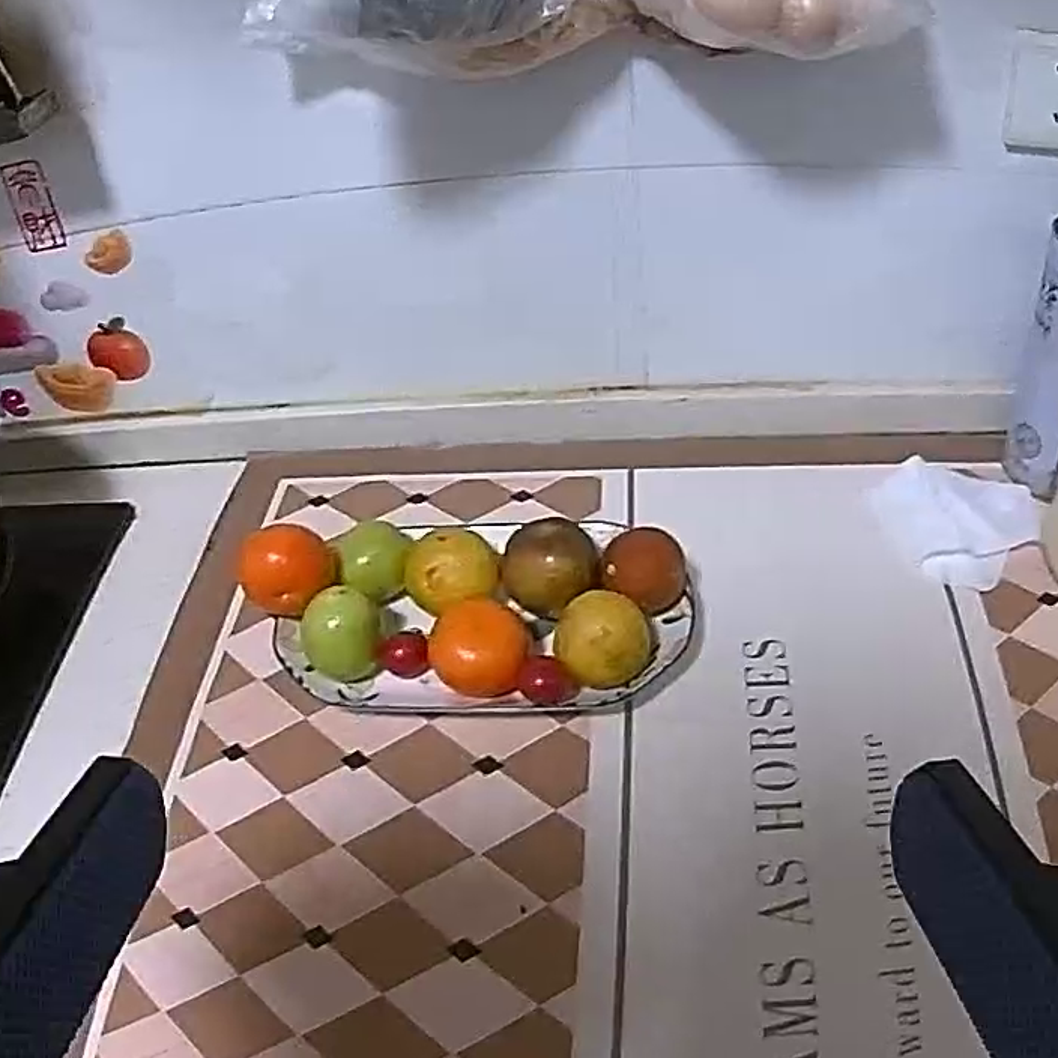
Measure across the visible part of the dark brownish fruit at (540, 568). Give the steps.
True size ≈ 6.2 cm
Edges: (507, 594), (586, 534)
Size in pixels = sqrt((586 - 507)^2 + (594 - 534)^2) = 99 px
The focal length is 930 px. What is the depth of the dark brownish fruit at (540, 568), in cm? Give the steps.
Depth = focal length * true size / size in pixels = 930 * 6.2 / 99 = 58.2 cm
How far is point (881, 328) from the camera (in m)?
0.664
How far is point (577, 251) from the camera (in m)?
0.645
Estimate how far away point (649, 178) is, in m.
0.601
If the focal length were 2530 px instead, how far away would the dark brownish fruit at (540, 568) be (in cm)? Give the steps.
Depth = focal length * true size / size in pixels = 2530 * 6.2 / 99 = 158.4 cm
